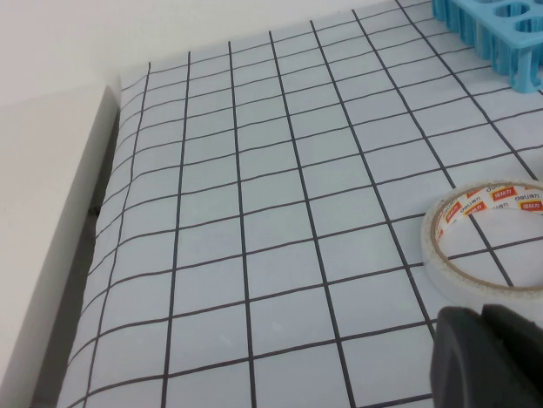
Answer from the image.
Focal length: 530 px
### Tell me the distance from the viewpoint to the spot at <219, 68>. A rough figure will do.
Approximately 23 inches.

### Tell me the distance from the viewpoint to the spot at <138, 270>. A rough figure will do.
Approximately 14 inches.

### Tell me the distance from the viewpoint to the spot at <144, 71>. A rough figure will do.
Approximately 25 inches.

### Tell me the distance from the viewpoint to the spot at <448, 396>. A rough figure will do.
Approximately 4 inches.

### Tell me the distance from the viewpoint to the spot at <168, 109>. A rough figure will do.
Approximately 21 inches.

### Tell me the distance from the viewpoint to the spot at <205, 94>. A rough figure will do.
Approximately 21 inches.

